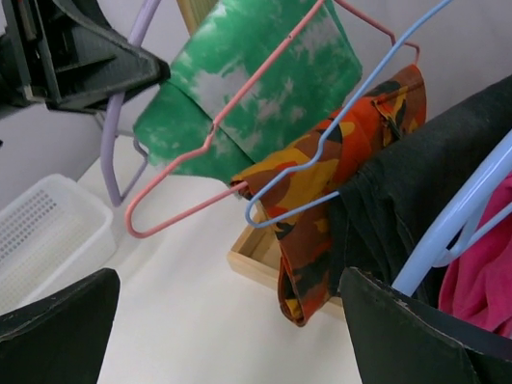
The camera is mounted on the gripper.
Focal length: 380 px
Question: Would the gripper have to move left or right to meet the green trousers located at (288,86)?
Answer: right

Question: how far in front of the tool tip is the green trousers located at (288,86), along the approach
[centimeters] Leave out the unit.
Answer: 26.7

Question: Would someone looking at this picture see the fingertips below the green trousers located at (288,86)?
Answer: yes

